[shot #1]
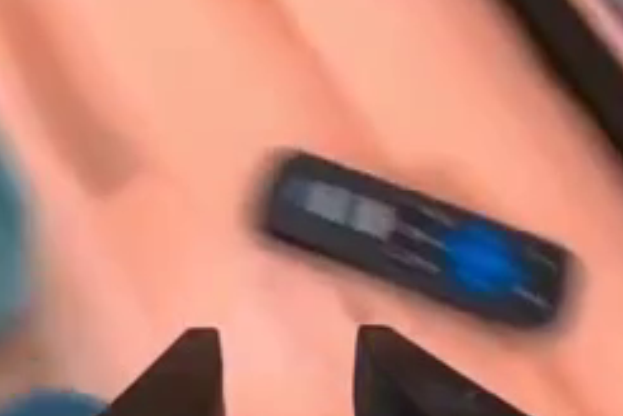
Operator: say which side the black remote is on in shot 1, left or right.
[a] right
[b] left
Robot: [a]
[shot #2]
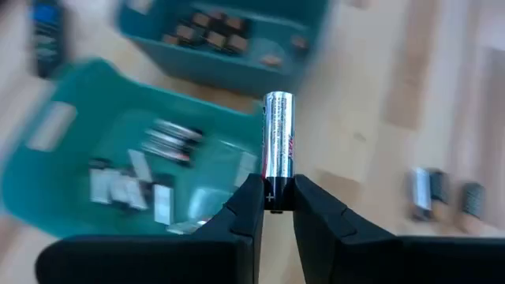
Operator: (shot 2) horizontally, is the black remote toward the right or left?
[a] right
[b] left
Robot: [b]
